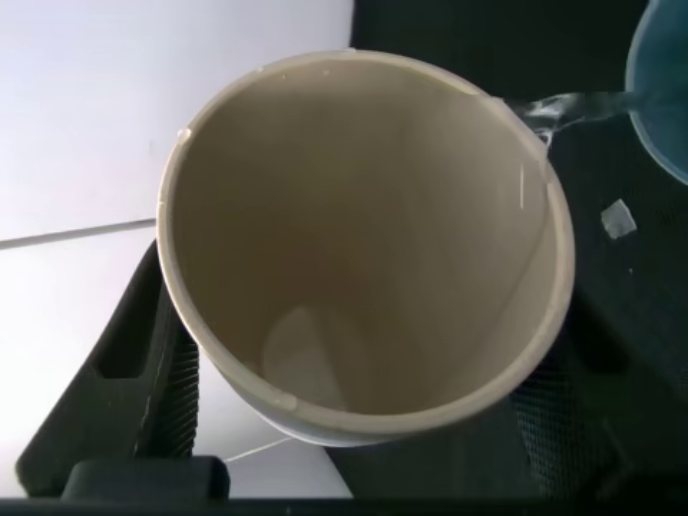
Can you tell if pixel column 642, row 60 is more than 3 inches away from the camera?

Yep

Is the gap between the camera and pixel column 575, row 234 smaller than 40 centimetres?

Yep

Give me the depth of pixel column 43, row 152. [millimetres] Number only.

344

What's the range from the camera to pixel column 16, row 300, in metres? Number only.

0.39

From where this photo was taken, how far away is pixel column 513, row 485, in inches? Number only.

14

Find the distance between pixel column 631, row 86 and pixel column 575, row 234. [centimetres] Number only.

16

